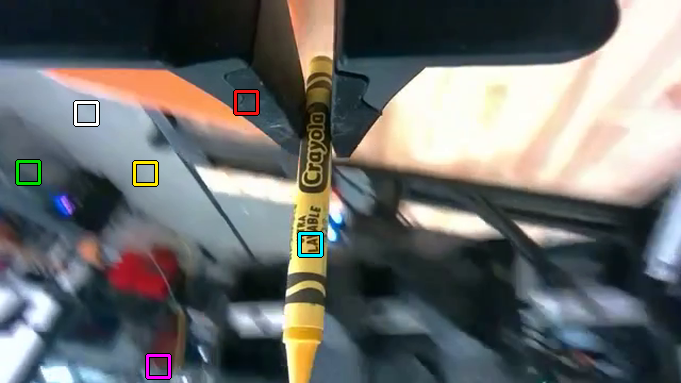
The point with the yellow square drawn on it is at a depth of 2.73 m.
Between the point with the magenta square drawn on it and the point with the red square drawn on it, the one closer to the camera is the point with the red square drawn on it.
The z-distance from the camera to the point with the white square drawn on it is 2.16 m.
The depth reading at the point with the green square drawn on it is 2.81 m.
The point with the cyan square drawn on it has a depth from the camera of 0.08 m.
